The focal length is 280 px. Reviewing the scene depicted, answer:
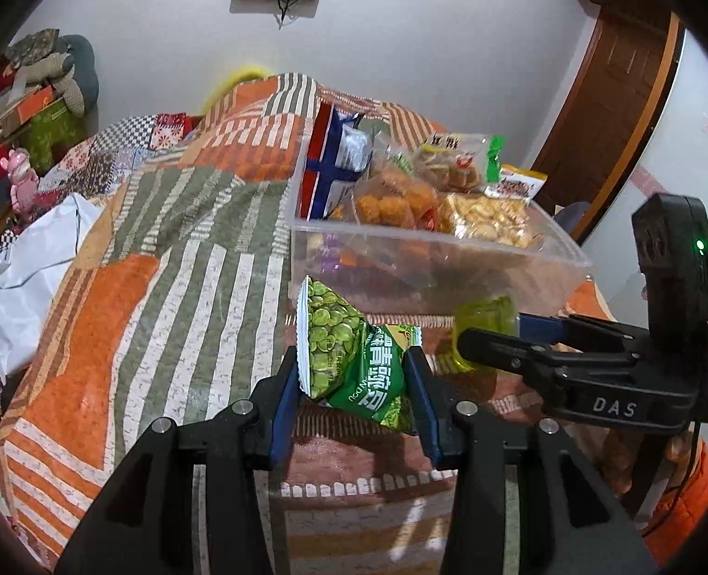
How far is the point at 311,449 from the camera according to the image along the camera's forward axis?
12.7cm

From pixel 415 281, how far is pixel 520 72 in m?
2.083

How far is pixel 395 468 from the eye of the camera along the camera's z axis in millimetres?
125

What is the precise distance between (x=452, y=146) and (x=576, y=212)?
1.744m

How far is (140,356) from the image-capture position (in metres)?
0.133

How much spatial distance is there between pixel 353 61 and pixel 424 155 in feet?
4.503

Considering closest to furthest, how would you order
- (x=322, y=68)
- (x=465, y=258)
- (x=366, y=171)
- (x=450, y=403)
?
(x=450, y=403), (x=465, y=258), (x=366, y=171), (x=322, y=68)

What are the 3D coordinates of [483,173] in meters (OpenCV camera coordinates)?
(0.101, -0.089, 0.193)

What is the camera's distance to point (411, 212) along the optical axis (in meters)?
0.182

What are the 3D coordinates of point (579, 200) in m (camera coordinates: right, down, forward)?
(1.585, -0.606, 1.457)

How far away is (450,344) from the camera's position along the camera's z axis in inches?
7.63

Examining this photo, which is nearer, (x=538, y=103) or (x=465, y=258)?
(x=465, y=258)

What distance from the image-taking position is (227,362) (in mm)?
156

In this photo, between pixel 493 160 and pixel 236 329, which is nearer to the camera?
pixel 236 329

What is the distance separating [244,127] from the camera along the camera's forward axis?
0.436 meters

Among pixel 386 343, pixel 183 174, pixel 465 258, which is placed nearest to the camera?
pixel 386 343

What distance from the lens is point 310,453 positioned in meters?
0.124

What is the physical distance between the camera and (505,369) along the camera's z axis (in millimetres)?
123

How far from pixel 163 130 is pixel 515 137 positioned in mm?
2220

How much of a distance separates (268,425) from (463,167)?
0.726 feet

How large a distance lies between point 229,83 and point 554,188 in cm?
224.2

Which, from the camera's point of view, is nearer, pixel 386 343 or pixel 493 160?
pixel 386 343

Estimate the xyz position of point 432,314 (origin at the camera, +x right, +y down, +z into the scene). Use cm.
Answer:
(6.0, 2.1, 21.2)
